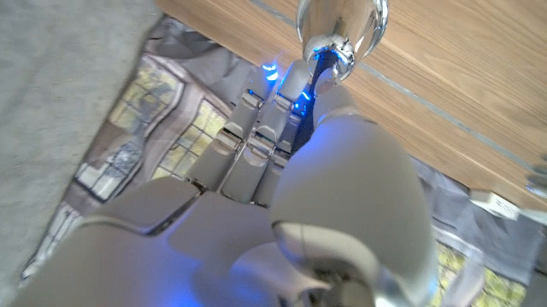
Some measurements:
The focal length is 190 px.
How far is the surface at [130, 71] from me, looking through this camera? Reply in plain English.
About 58.9 cm from the camera.

How far is the surface at [68, 108] from me, looking through this camera? Reply in plain English.
About 46.9 cm from the camera.

How far is the surface at [139, 60] from me, looking through this camera? Reply in plain English.
About 58.1 cm from the camera.

How far is the surface at [102, 187] from me, looking through this camera? Reply in plain English.
About 53.7 cm from the camera.

How far is the surface at [215, 44] from me, looking through this camera? Reply in plain English.
About 63.3 cm from the camera.

How far is the surface at [454, 94] from me, looking through this camera? Reply in plain English.
About 38.3 cm from the camera.

How far off is the surface at [126, 65] from the surface at [102, 187]? Reply in plain English.
Approximately 34.2 cm.

